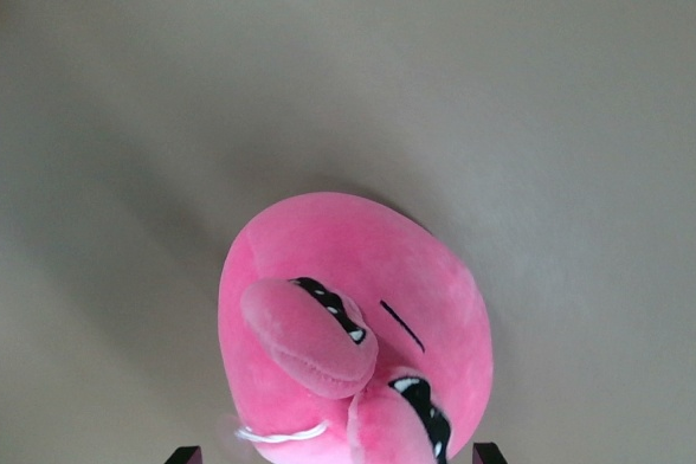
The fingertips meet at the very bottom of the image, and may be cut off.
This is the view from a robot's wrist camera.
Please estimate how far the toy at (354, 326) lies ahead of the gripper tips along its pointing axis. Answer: Still 24mm.
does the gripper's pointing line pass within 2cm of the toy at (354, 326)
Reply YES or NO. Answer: NO
